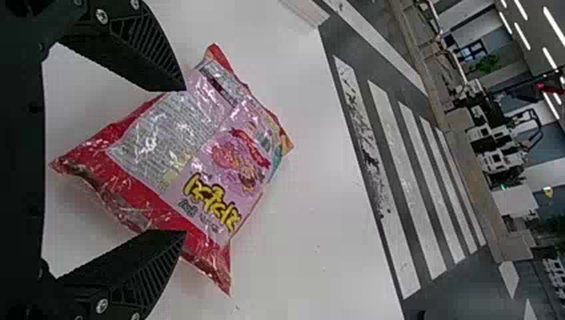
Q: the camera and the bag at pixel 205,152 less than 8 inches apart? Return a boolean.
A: false
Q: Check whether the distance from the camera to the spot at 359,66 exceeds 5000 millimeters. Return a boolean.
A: false
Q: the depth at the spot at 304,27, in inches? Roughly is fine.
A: 28 inches
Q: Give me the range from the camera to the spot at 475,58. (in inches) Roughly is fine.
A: 513 inches
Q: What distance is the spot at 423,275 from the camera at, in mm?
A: 2604 millimeters
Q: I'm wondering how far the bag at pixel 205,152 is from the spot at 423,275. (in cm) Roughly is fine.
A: 287 centimeters
